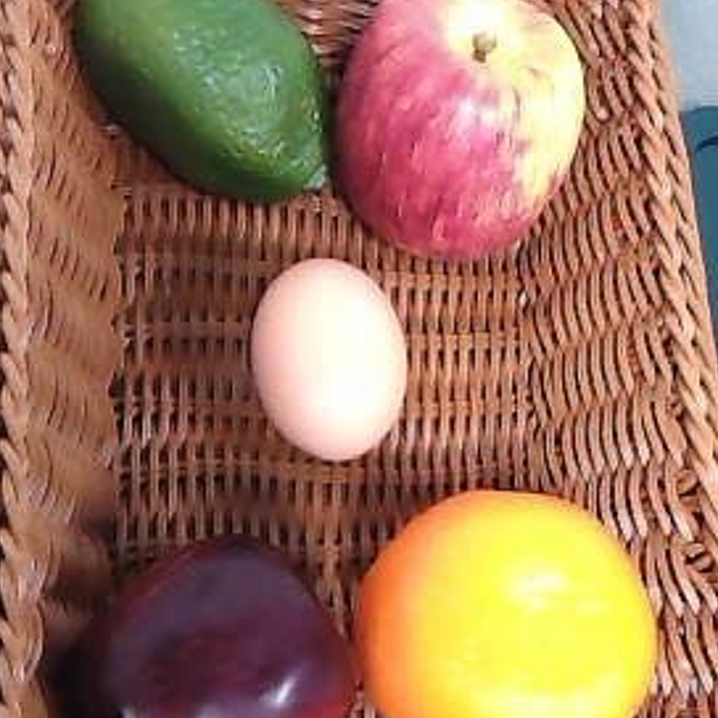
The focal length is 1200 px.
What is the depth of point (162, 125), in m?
0.340
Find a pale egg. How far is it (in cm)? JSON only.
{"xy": [326, 331], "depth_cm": 32.4}
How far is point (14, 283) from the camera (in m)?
0.290
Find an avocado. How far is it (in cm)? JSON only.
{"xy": [196, 62], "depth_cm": 32.7}
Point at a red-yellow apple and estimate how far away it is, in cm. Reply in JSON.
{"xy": [460, 106], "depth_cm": 32.1}
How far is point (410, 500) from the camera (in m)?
0.360
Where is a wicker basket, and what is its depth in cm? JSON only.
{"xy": [566, 352], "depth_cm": 37.3}
